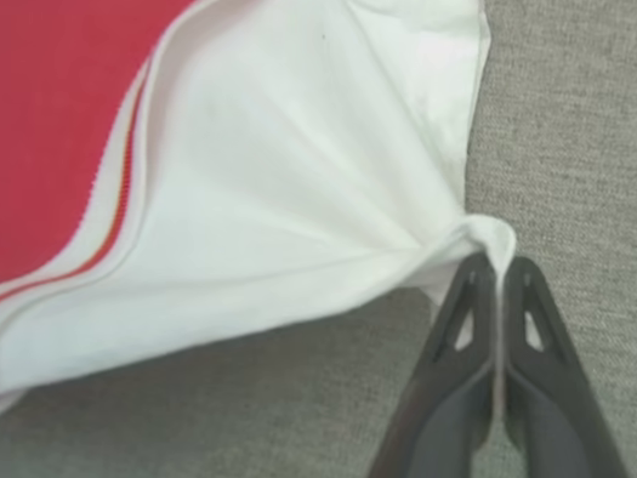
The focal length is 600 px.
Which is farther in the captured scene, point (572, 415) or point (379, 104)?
point (379, 104)

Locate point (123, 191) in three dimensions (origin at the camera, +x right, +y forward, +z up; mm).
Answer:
(-45, 159, 12)

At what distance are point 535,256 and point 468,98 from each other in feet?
0.15

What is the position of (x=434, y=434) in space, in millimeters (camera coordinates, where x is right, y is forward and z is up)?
(13, 68, -23)

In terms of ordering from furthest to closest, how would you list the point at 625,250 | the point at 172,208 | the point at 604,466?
1. the point at 172,208
2. the point at 625,250
3. the point at 604,466

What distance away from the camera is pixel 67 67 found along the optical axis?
193 millimetres

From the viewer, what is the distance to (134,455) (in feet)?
0.52

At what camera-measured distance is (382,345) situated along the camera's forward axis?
145 mm

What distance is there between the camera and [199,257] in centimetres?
14.4

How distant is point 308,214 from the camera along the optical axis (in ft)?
0.46

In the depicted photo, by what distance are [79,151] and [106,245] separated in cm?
3.9

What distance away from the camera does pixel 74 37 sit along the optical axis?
0.646 ft

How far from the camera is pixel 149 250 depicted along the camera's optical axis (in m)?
0.15

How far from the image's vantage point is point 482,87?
0.16 metres

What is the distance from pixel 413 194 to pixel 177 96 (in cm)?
6.8

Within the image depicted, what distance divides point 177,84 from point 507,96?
0.280 ft

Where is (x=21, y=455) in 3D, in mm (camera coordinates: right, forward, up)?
(-72, 170, -54)

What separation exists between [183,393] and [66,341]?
35 millimetres

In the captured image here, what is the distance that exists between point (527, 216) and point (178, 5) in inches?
4.75

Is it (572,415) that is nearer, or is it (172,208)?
(572,415)

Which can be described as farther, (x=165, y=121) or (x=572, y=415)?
(x=165, y=121)

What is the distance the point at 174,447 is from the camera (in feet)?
0.51

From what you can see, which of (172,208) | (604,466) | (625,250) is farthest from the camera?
(172,208)
